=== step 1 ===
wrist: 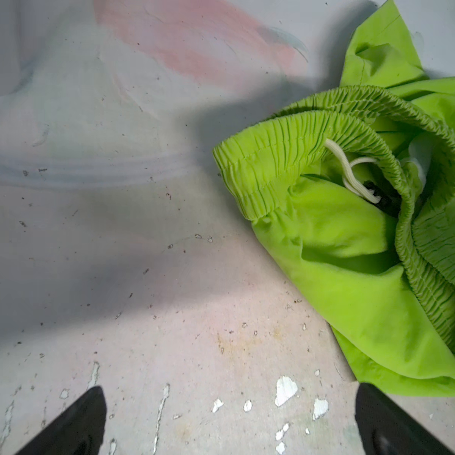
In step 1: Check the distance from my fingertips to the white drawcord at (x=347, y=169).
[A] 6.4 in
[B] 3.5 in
A

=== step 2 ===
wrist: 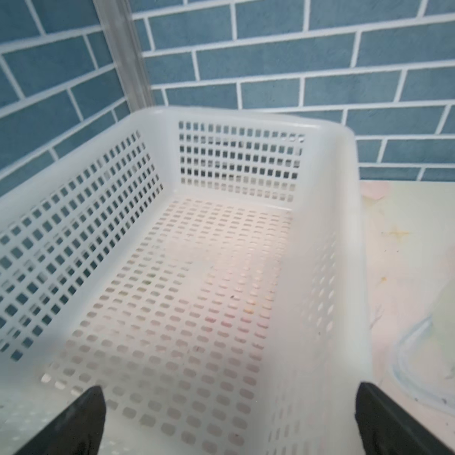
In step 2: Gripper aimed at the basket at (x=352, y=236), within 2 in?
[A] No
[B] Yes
A

